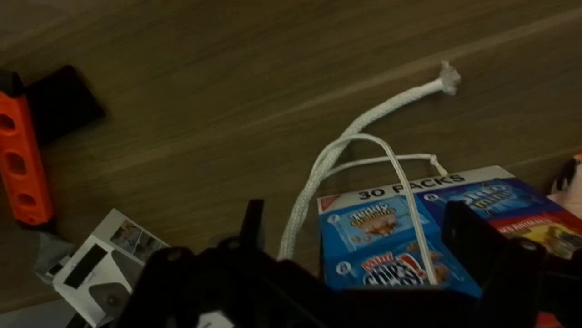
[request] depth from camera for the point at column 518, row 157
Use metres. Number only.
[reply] 0.426
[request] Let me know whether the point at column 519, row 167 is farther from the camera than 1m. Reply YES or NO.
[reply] NO.
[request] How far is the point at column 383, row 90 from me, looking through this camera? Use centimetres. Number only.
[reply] 39.2
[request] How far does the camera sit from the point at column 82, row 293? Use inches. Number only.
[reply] 18.1
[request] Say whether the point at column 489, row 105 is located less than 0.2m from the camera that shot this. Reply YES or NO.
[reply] NO.
